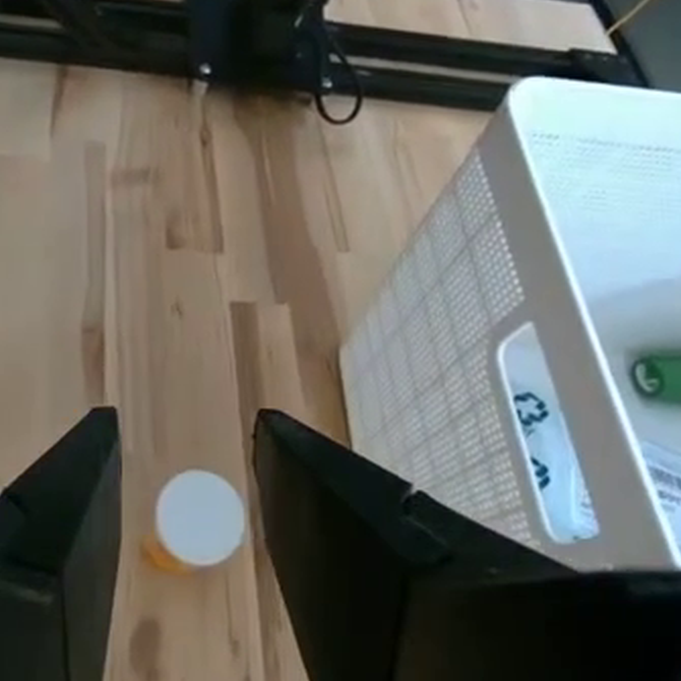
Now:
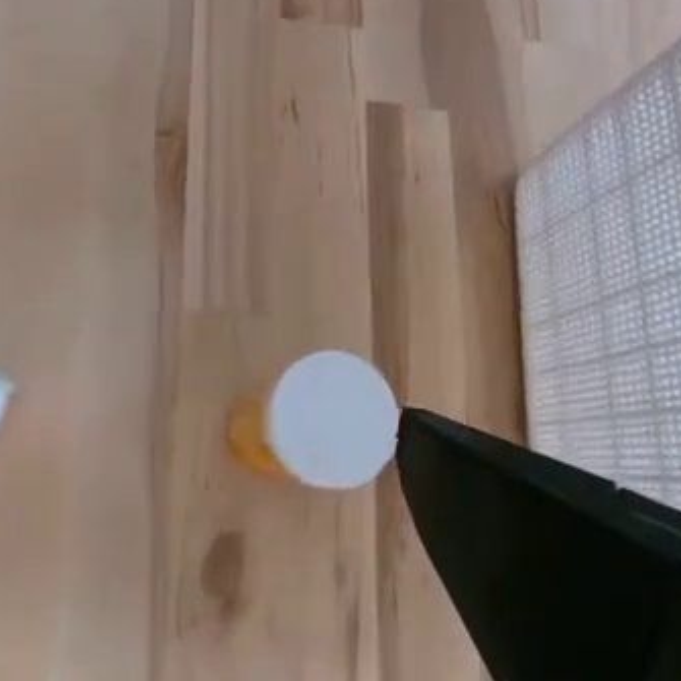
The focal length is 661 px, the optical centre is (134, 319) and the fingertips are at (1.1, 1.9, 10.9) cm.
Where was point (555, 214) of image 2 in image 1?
[362, 366]
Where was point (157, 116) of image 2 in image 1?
[83, 319]
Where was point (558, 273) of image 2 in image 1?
[366, 409]
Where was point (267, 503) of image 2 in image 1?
[173, 593]
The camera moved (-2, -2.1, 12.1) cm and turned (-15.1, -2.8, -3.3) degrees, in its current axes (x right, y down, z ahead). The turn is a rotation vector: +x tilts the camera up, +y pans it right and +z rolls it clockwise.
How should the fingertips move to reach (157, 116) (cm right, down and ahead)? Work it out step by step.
Match in image 1: (83, 319)
Lens distortion: small
Without the rotation = (83, 319) rotated by (15.1, 2.8, 3.3) degrees = (120, 139)
Shift in x = 120 − 157 = -37 px
Pixels from centre = 120 − 134 = -14 px
Depth = (focal length × move right − pixels from centre × move ahead) ÷ shift = (661 × (-2) − (-14) × 12.1) ÷ (-37) = (-1322 − (-169.4)) ÷ (-37) = -1152.6 ÷ (-37) = 31.2 cm
Right of the camera = (x − centre x) × depth ÷ focal length = (157 − 134) × 31.2 ÷ 661 = 1.1 cm
Down from the camera = (y − centre y) × depth ÷ focal length = (116 − 319) × 31.2 ÷ 661 = -9.6 cm
From the fingertips = (right, down, depth) − fingertips = (1.1, -9.6, 31.2) − (1.1, 1.9, 10.9) = (0.0, -11.5, 20.3) cm
Is that point where the fingertips would close? no
